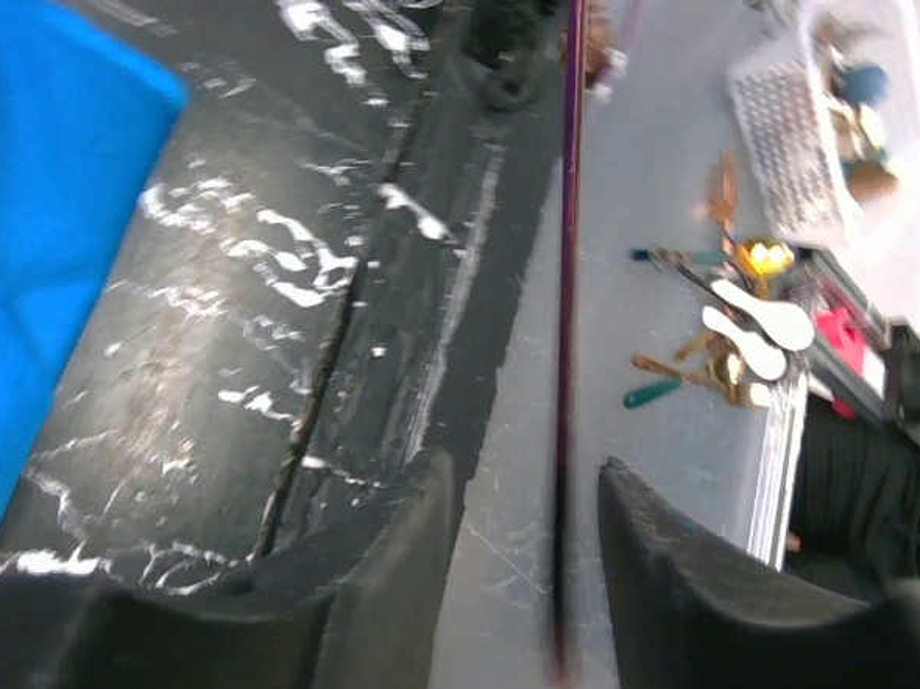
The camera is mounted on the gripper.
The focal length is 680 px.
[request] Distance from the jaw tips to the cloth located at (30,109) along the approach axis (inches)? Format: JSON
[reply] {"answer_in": 7.0}
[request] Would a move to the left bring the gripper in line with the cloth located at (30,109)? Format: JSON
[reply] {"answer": true}
